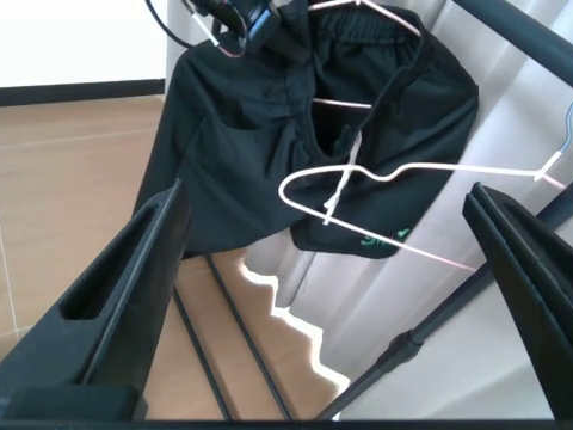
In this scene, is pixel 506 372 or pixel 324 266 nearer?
pixel 506 372

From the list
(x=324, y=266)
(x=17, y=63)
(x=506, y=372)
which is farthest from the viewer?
(x=17, y=63)

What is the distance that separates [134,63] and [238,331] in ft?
4.55

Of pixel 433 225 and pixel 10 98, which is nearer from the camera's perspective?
pixel 433 225

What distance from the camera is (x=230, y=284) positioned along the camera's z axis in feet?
4.80

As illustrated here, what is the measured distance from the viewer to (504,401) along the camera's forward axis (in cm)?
71.7

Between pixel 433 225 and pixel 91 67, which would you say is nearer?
pixel 433 225

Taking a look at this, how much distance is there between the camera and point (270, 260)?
142.8 centimetres

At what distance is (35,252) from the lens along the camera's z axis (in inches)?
51.81

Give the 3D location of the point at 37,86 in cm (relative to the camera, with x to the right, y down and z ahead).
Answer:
(-109.9, -56.9, 174.0)

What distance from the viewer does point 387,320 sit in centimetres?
99.2

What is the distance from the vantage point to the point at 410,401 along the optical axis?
0.98 metres

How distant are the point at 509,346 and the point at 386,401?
457mm

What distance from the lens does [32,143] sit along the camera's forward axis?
1619mm

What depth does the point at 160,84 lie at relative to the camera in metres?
2.04

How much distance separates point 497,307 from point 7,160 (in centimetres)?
173.0

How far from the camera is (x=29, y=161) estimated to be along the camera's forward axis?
155.5 centimetres

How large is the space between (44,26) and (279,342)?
5.133 ft

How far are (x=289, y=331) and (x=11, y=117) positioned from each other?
4.838 feet

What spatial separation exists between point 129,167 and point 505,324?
1.53 metres

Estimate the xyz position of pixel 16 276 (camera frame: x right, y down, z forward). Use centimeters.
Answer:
(-85.3, 19.4, 124.3)

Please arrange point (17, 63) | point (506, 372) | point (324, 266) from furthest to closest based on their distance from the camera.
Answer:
1. point (17, 63)
2. point (324, 266)
3. point (506, 372)

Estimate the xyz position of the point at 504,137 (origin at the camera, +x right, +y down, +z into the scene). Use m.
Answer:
(0.342, -0.121, 0.590)
